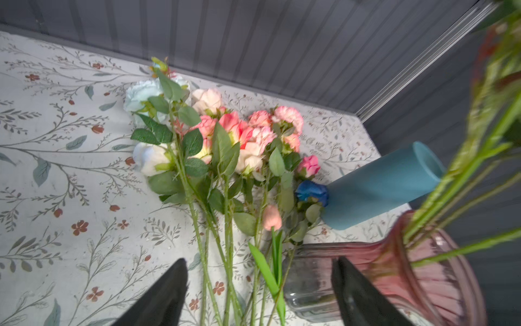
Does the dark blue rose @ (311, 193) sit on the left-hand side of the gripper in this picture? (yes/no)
no

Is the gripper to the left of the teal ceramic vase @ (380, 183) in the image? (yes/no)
yes

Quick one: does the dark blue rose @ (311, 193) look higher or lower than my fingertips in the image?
higher

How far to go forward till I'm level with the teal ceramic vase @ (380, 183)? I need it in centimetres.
19.0 cm

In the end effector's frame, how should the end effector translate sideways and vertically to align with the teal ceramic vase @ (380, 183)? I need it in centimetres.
19.7 cm to the right and 7.5 cm down

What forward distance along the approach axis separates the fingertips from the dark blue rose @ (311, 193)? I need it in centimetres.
23.2 cm

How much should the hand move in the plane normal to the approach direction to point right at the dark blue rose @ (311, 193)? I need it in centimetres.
10.1 cm to the right and 12.5 cm down

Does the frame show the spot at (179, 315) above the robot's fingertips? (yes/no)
no

